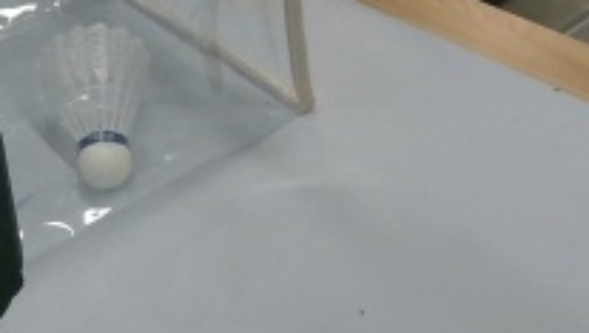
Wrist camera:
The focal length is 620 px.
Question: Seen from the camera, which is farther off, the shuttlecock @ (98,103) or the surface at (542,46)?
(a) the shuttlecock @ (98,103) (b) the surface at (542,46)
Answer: (b)

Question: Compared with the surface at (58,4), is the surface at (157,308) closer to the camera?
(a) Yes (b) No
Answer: (a)

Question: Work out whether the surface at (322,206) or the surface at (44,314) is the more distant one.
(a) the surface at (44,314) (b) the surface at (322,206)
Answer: (b)

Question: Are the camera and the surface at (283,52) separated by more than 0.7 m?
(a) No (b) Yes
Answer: (a)

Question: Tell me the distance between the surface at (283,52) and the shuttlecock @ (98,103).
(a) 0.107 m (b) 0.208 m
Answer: (a)

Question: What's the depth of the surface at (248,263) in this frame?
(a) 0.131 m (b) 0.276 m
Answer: (b)

